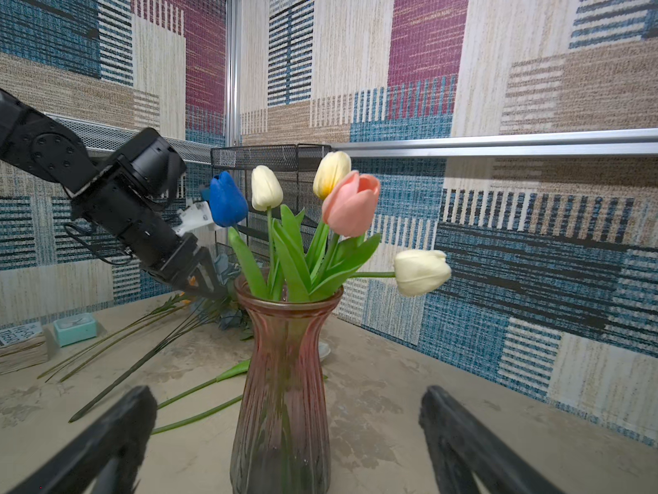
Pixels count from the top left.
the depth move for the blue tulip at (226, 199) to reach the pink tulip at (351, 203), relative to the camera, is closer
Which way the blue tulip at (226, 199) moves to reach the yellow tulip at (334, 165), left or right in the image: right.
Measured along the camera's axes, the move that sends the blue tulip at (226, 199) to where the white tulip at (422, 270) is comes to 0.160 m to the right, 0.056 m down and 0.028 m back.
